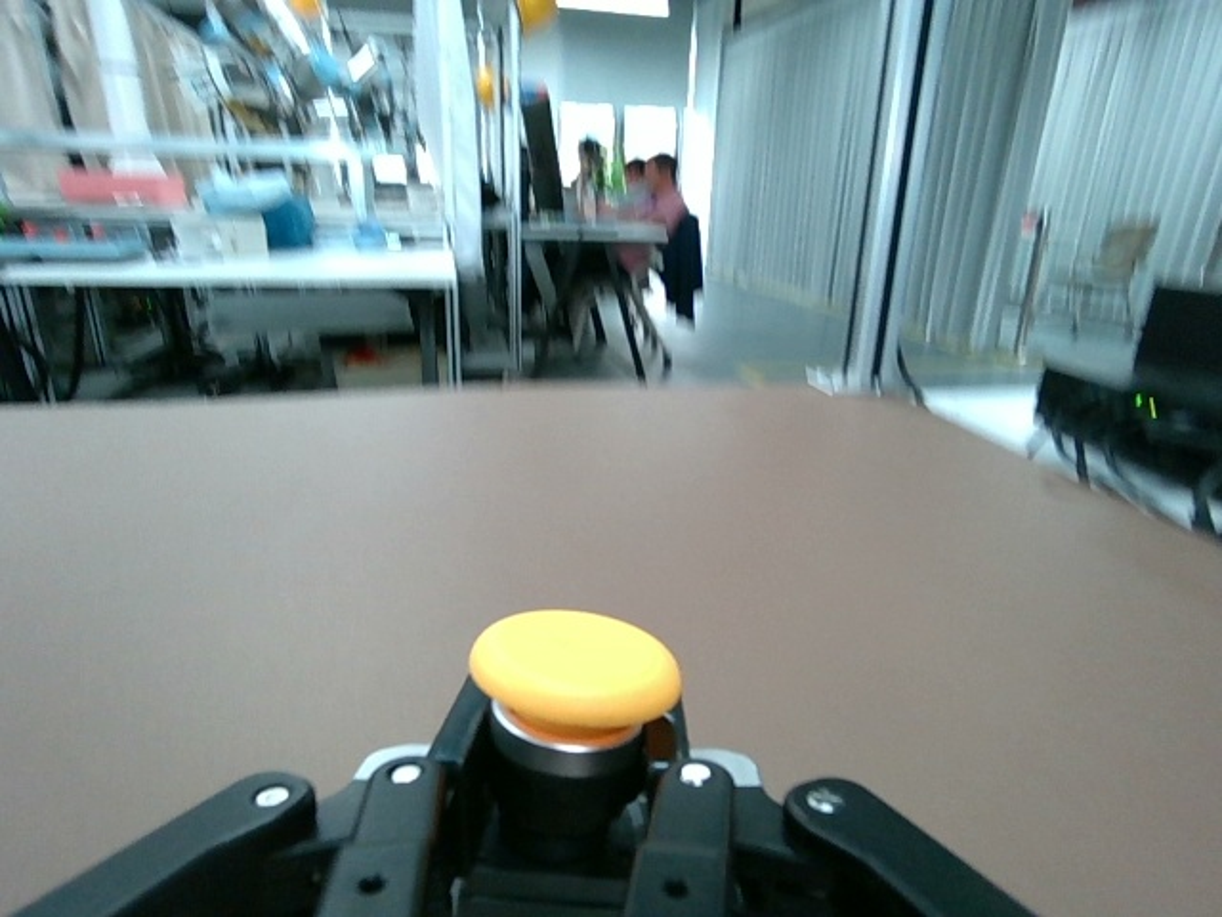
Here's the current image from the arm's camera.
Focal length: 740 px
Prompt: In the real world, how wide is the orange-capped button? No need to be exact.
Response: 4 centimeters

